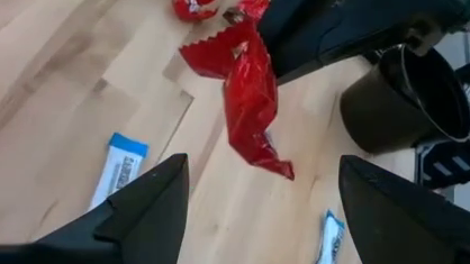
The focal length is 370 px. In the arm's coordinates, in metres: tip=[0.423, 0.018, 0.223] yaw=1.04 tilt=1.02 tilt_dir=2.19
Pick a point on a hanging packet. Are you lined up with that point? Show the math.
Hanging packet: pixel (246, 98)
Spot straight below the gripper: (81, 260)
Offset right in the picture ≈ -0.004 m
Offset up in the picture ≈ 0.026 m
Picture right, in the arm's axes = (cos(yaw), sin(yaw)) = (cos(1.04), sin(1.04)) = (0.506, 0.862)
Picture up, in the arm's axes = (-sin(yaw), cos(yaw)) = (-0.862, 0.506)
Move = offset right × picture right + offset up × picture up = -0.004 × (0.506, 0.862) + 0.026 × (-0.862, 0.506) = (-0.024, 0.010) m
Target = tip + move = (0.423, 0.018) + (-0.024, 0.010) = (0.399, 0.028) m
Distance to move = √((-0.024)² + 0.010²) = 0.026 m
Lined up (within 0.02 m)? 0.026 ≥ 0.02, so no
